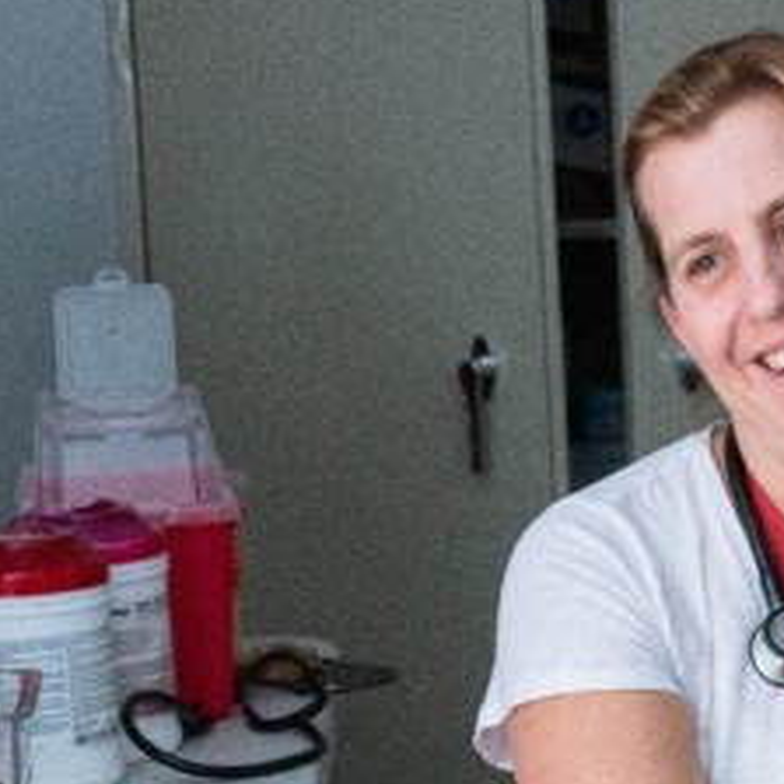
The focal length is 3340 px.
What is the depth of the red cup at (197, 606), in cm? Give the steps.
Edges: (200, 515), (207, 723)
Real span ≈ 18.5 cm
Apparent span = √((207 - 200)² + (723 - 515)²) = 208 px
Depth = focal length · real span / apparent span = 3340 · 18.5 / 208 = 297.1 cm
